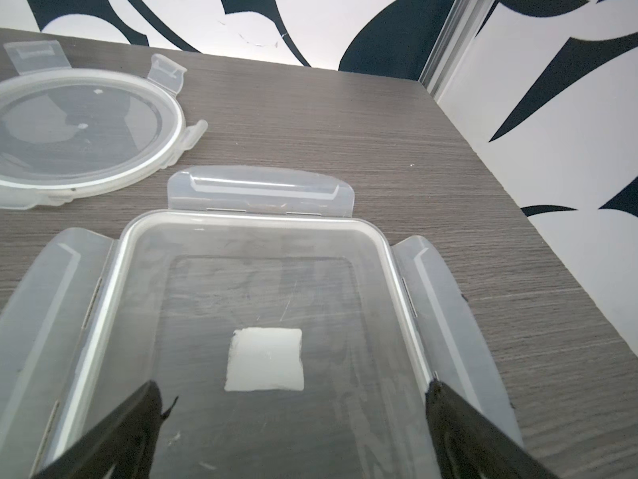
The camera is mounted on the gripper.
**Question:** nearer the camera? the surface at 515,157 or the surface at 142,409
**Answer:** The surface at 142,409

**Question:** Find the distance between the surface at 408,95 and the camera. Measure in inches.
**Answer:** 15.0in

**Question:** Estimate the extra distance from the camera to the surface at 75,52 compared with the surface at 245,428. Measure in inches.
**Answer:** 6.3in

**Question:** What's the range from the camera to the surface at 295,90 (inches)?
**Answer:** 12.7in

